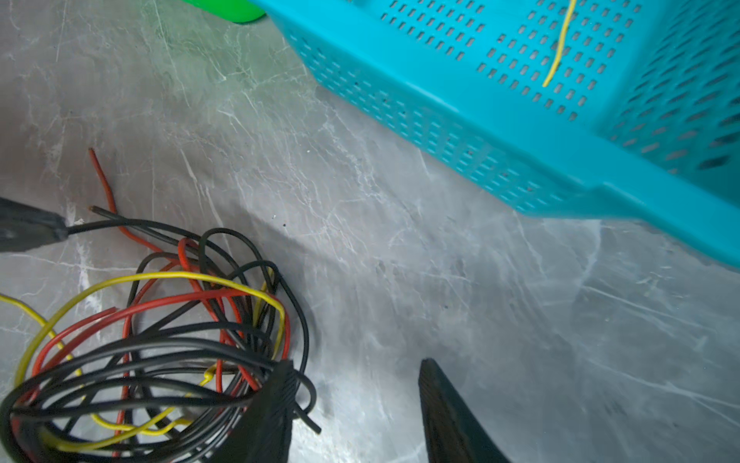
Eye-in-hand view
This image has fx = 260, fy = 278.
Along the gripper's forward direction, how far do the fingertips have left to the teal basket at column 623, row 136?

3.8 in in the pointing direction.

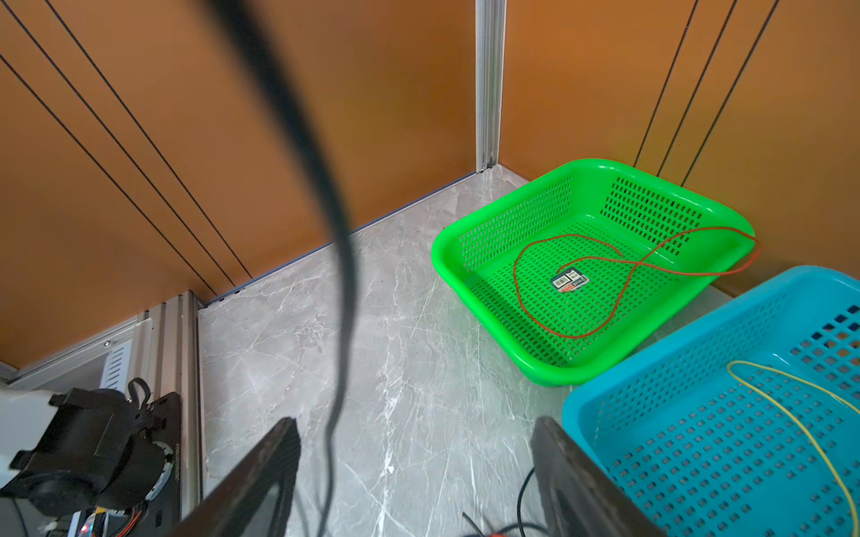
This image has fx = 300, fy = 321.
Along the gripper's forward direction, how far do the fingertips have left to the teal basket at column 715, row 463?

5.1 in in the pointing direction.

